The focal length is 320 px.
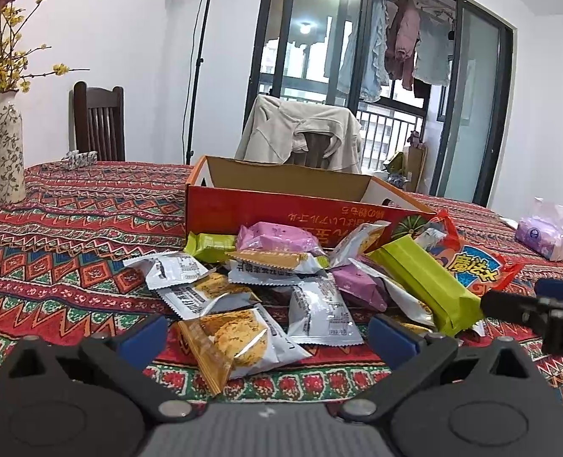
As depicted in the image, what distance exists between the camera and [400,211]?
1.253 ft

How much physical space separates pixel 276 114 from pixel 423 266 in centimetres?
115.7

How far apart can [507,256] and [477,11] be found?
2.769 meters

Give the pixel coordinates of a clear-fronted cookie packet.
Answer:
[237,344]

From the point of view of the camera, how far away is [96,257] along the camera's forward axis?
0.288m

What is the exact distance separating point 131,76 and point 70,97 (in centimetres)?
60.2

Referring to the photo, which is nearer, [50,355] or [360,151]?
[50,355]

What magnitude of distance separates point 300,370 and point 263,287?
10.5 centimetres

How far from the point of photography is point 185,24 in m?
1.626

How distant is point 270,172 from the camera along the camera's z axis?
565 millimetres

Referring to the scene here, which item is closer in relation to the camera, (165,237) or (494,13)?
(165,237)

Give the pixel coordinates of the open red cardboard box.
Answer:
[292,199]

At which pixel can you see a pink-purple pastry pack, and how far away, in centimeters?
[276,239], 29.7 centimeters

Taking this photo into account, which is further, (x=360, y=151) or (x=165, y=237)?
(x=360, y=151)

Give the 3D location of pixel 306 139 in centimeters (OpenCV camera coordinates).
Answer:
(11.0, -39.0, 134.6)

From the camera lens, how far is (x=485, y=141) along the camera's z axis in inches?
96.71

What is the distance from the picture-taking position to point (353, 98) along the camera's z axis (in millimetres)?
2116

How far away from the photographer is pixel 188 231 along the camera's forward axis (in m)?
0.351

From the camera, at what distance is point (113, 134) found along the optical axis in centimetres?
105.4

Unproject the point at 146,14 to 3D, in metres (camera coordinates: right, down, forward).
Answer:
(-0.659, -1.086, 1.212)
